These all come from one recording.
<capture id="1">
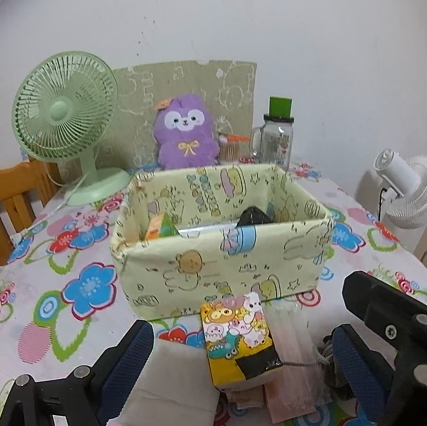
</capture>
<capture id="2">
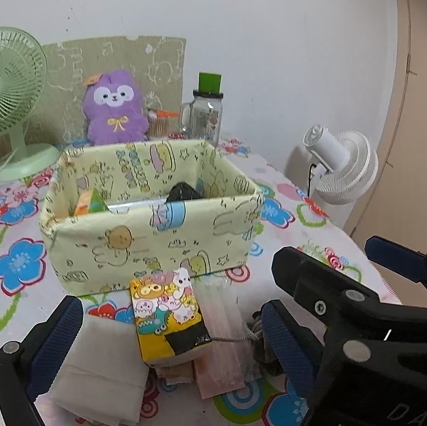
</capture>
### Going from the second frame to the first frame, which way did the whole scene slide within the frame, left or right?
right

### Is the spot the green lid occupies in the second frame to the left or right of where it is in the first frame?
left

